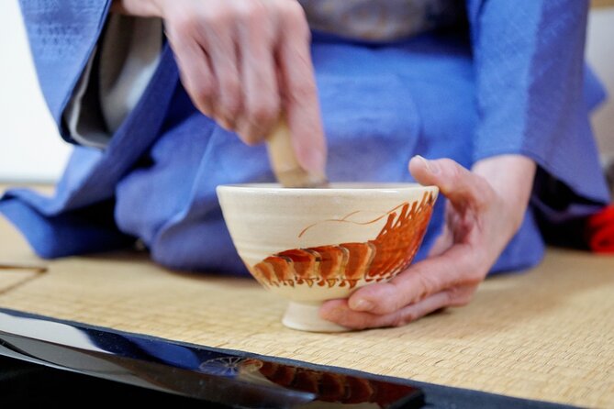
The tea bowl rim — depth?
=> The tea bowl rim appears at a camera distance of 58.6 centimeters.
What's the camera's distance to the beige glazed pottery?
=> The camera is separated from the beige glazed pottery by 59.6 centimeters.
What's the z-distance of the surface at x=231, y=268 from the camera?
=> Relative to the camera, the surface at x=231, y=268 sits at a depth of 80.9 centimeters.
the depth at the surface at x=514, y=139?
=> By my estimate, the surface at x=514, y=139 is 73.9 centimeters from the camera.
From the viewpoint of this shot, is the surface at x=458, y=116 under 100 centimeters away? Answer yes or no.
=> yes
